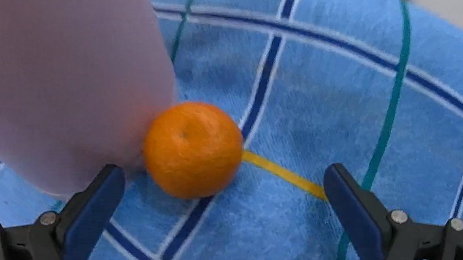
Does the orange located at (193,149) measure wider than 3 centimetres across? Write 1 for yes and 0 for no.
1
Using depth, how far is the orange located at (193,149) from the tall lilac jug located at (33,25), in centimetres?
7.6 centimetres.
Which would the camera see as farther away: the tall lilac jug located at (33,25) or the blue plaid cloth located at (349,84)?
The blue plaid cloth.
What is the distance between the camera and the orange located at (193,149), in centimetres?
9.6 centimetres.
